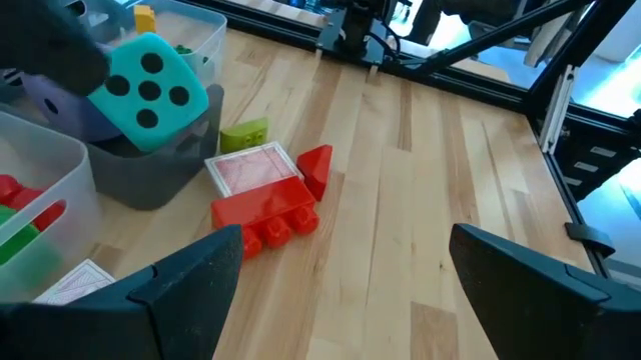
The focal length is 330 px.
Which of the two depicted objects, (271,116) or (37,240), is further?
(271,116)

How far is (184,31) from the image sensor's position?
56.6cm

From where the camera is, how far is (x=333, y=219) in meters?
0.357

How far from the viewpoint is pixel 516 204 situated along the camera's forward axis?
0.436m

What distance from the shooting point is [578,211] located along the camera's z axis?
45.2 cm

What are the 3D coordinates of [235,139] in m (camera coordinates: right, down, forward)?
(-0.100, -0.050, 0.373)

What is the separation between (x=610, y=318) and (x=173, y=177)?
0.324m

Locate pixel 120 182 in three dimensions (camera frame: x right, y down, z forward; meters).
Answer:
(-0.175, -0.001, 0.280)

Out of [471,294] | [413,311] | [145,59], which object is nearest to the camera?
[471,294]

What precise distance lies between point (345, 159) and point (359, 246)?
13.1 centimetres

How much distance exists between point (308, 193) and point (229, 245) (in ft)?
0.799

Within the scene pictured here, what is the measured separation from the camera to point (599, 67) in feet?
11.226

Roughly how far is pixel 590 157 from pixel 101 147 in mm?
824

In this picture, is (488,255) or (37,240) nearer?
(488,255)

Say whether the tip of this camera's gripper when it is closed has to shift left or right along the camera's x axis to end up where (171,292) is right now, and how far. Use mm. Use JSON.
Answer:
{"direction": "left", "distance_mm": 40}

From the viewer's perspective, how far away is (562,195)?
472 millimetres

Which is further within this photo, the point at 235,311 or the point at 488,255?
the point at 235,311

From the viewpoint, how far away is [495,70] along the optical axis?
70.6 cm

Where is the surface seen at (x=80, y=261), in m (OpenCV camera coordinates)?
(-0.206, 0.067, 0.273)

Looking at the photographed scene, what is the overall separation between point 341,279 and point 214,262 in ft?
0.800

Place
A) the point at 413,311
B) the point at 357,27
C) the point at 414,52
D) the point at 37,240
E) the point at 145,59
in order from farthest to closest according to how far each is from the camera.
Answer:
the point at 414,52 → the point at 357,27 → the point at 413,311 → the point at 145,59 → the point at 37,240

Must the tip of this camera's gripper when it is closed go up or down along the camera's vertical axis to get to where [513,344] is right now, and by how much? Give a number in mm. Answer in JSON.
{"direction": "down", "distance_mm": 21}

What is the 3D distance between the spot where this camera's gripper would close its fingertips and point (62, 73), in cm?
12.5

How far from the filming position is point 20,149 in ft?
0.947

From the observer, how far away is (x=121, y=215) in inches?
12.18

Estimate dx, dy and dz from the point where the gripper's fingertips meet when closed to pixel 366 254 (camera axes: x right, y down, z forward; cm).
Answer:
(3.5, 5.5, 22.7)

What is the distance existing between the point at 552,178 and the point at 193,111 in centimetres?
51.6
